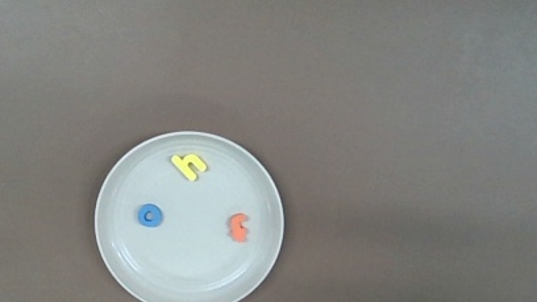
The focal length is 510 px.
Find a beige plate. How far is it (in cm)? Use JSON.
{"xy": [190, 269], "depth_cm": 56.9}
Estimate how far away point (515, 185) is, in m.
0.540
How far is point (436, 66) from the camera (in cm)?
51.5
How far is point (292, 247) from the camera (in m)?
0.564
